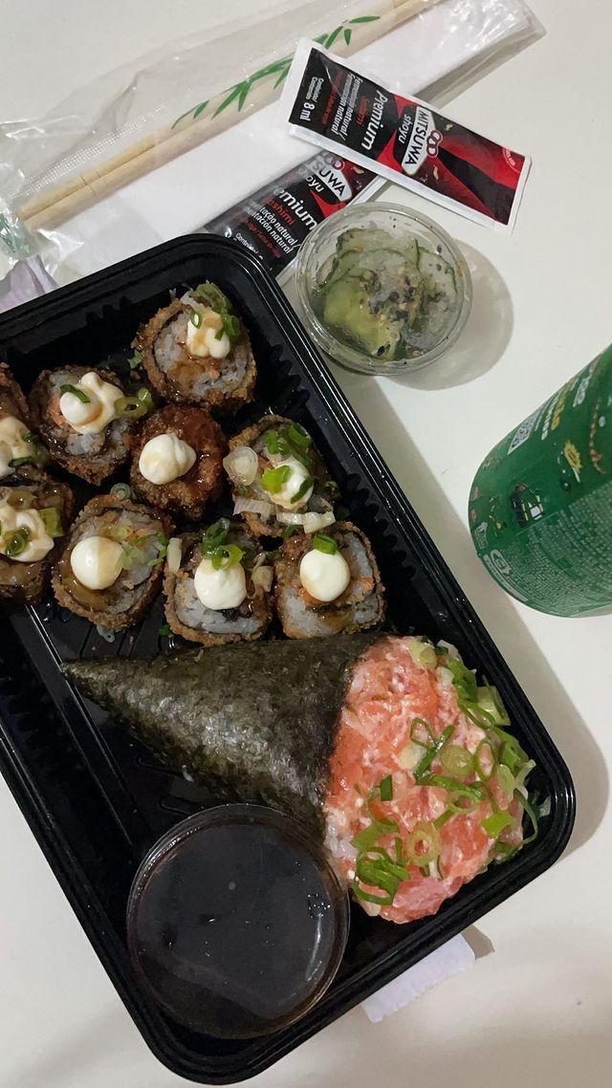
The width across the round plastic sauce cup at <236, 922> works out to 0.07 meters.
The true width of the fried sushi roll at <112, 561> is 0.04 meters.
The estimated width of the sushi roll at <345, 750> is 0.06 meters.
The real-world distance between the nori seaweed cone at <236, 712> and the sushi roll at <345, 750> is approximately 0.04 meters.
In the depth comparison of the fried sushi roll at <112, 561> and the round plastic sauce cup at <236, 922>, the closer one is the round plastic sauce cup.
